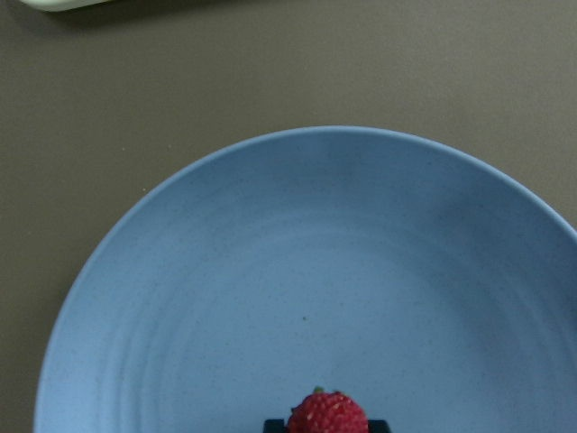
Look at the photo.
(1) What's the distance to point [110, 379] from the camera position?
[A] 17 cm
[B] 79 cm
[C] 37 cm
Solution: A
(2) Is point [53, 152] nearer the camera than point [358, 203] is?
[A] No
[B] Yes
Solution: A
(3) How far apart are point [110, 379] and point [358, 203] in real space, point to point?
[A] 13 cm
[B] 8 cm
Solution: A
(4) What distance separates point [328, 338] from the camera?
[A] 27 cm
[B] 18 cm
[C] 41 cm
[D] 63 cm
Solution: B
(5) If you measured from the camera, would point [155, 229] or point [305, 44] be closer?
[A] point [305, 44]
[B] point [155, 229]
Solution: B
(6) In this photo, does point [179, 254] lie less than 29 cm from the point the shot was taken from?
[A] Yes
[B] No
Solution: A
